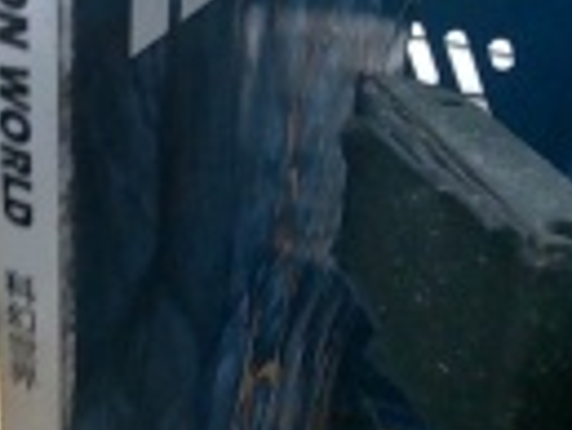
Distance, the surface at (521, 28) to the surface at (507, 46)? Approximately 0.005 m.
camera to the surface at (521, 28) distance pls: Approximately 0.244 m.
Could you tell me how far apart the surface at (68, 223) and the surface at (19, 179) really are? Approximately 0.005 m.
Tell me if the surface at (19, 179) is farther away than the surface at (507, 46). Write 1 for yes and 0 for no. 0
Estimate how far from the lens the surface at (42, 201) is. Approximately 0.069 m.
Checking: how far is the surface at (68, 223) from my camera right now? Approximately 0.070 m.
